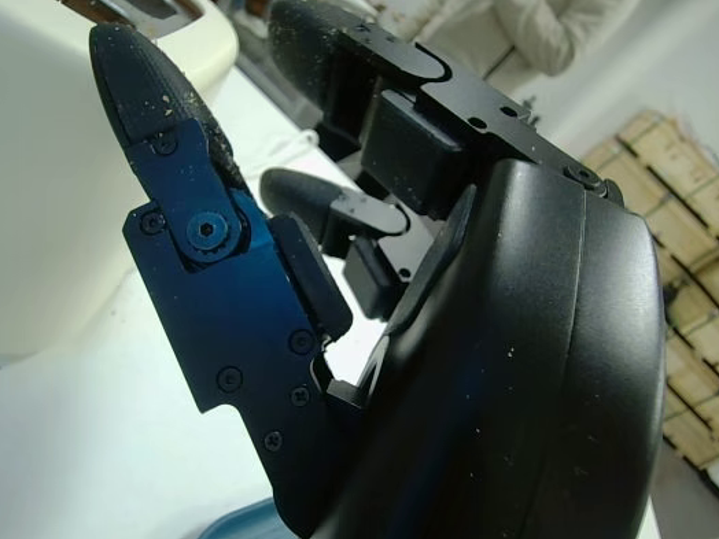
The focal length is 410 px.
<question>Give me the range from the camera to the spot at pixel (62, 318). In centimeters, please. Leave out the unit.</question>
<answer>19.1</answer>
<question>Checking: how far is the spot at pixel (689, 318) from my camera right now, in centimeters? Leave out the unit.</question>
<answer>239.3</answer>
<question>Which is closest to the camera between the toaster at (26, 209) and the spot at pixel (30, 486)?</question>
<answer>toaster at (26, 209)</answer>
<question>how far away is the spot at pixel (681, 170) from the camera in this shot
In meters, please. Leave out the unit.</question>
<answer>2.242</answer>
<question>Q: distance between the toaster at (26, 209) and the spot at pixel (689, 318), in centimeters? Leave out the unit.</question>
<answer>307.5</answer>
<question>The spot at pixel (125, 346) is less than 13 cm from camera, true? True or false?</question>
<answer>false</answer>
